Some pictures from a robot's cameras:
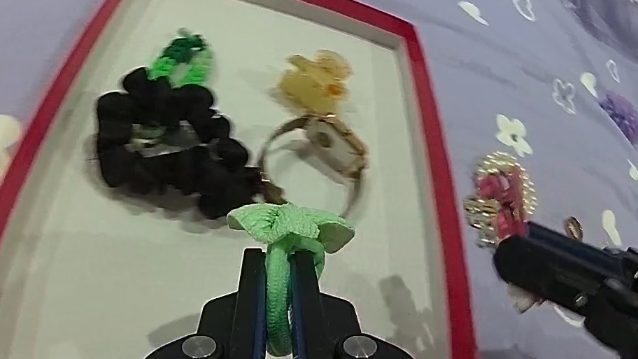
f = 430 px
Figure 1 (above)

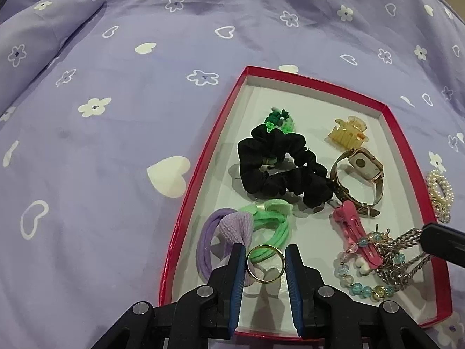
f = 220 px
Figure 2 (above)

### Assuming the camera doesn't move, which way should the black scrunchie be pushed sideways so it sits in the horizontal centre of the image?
Left.

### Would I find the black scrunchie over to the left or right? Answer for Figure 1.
Left.

